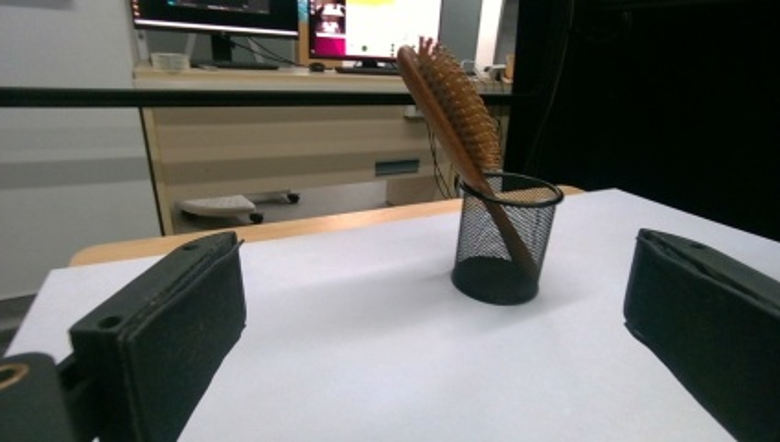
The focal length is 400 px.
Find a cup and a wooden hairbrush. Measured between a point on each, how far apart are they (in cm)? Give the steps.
Cup: pixel (504, 216), depth ~ 32.1 cm
Wooden hairbrush: pixel (446, 96), depth ~ 29.9 cm
Offset across the image ~ 10.2 cm
Depth offset = 32.1 - 29.9 = 2.2 cm
Straight-line distance = sqrt(offset across the image**2 + depth offset**2) = sqrt(10.2**2 + 2.2**2) = 10.4 cm
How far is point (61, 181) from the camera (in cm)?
116.5
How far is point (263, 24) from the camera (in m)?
1.617
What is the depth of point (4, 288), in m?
1.206
